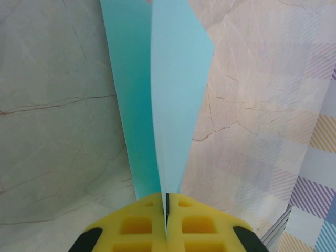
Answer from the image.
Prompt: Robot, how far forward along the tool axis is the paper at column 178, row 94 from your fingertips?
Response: around 2.0 inches

